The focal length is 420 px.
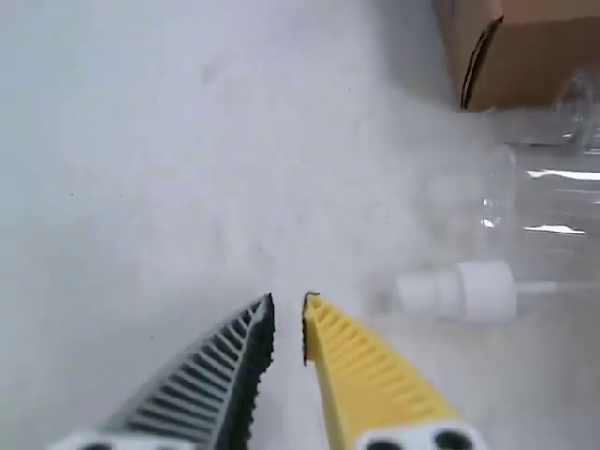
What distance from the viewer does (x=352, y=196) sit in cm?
19.3

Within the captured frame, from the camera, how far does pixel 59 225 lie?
0.666 feet

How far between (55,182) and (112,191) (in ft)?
0.10

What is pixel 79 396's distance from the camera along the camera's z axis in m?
0.17

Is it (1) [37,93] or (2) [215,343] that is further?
(1) [37,93]

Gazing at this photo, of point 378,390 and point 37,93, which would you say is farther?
point 37,93

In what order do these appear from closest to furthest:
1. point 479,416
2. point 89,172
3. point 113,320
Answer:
1. point 479,416
2. point 113,320
3. point 89,172

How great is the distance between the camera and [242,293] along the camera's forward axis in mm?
179

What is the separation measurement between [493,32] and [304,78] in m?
0.10

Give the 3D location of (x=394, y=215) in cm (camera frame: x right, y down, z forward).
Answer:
(4.2, -0.5, 18.8)

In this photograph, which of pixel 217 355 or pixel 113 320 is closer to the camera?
pixel 217 355

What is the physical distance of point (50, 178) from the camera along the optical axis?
21.5 centimetres

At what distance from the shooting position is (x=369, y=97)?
21.6cm

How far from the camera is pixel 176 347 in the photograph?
0.17m

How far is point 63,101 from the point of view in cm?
23.7

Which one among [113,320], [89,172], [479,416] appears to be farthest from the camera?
[89,172]

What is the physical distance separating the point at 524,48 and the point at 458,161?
0.05 metres

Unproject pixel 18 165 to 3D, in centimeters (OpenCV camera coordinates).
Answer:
(-14.7, -3.2, 22.1)

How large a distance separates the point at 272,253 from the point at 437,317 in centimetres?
7.3

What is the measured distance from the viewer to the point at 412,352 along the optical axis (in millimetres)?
163

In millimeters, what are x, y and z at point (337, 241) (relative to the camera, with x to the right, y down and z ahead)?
(16, 7, 185)

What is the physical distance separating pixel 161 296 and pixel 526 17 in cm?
18.3

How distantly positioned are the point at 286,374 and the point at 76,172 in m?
0.15
